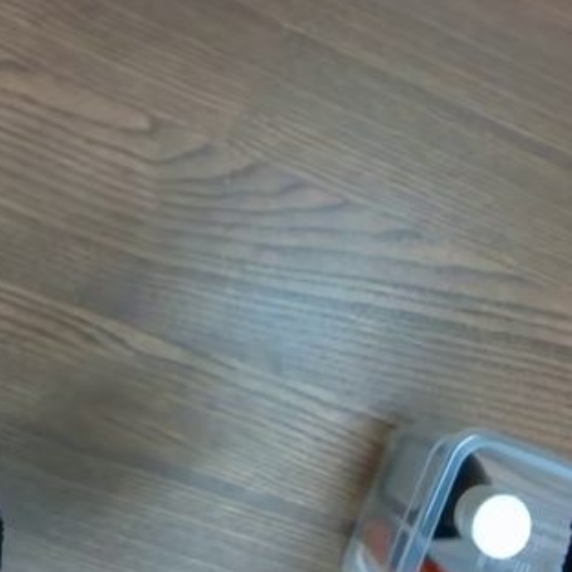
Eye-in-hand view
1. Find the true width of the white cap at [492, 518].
Roughly 3.5 centimeters.
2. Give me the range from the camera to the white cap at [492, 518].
Roughly 27.5 centimeters.
